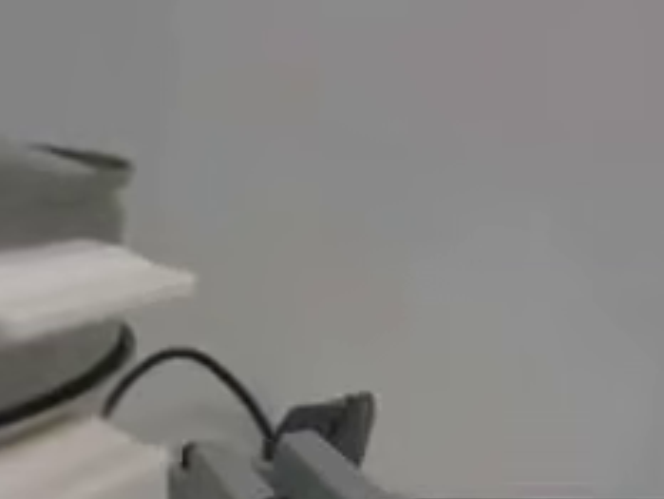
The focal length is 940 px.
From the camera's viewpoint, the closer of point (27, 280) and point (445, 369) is point (27, 280).
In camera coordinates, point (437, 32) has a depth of five hundred seventy millimetres.
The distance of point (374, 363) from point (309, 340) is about forty-nine millimetres.
